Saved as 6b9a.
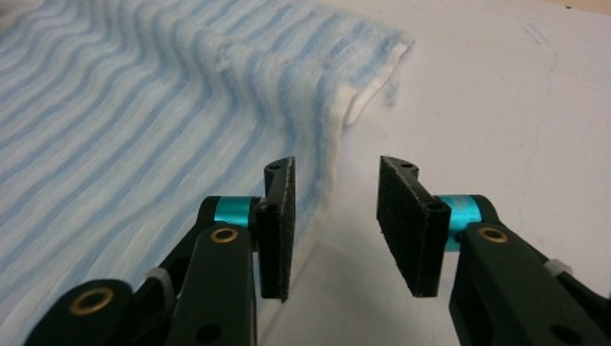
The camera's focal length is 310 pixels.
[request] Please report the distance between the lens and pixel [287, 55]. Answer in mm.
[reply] 185 mm.
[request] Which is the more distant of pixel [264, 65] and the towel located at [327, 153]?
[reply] Pixel [264, 65].
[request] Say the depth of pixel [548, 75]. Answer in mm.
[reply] 165 mm.
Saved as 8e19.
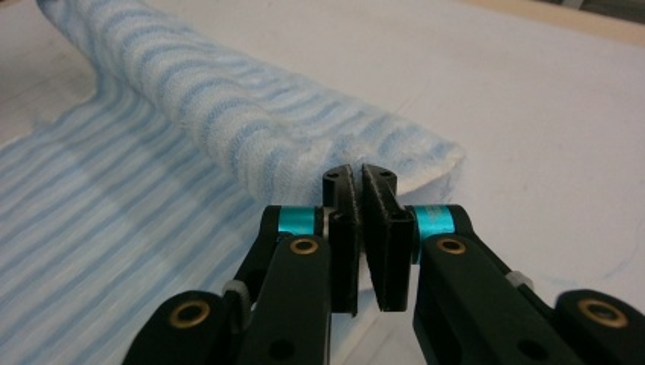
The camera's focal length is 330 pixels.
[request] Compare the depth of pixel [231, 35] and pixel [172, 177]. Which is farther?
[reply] Pixel [231, 35].
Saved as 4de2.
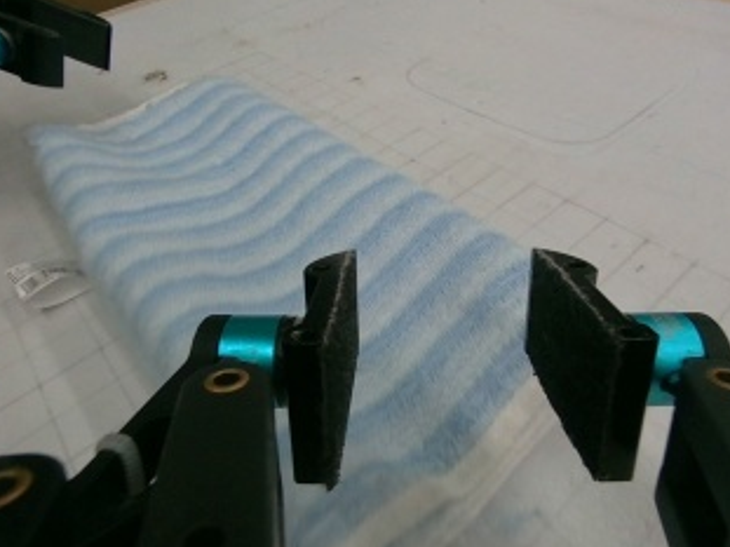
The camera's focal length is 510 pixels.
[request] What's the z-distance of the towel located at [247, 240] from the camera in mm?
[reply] 227 mm.
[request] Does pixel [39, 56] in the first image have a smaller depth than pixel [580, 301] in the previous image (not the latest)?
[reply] No.
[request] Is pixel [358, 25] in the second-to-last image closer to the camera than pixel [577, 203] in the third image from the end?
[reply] No.
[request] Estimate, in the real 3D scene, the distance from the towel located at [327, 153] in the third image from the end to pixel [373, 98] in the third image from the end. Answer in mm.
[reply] 43 mm.
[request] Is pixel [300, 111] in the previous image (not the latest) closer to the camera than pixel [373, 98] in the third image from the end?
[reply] No.
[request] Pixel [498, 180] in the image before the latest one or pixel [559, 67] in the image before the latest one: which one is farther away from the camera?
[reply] Pixel [559, 67] in the image before the latest one.
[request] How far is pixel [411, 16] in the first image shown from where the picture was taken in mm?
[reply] 200 mm.
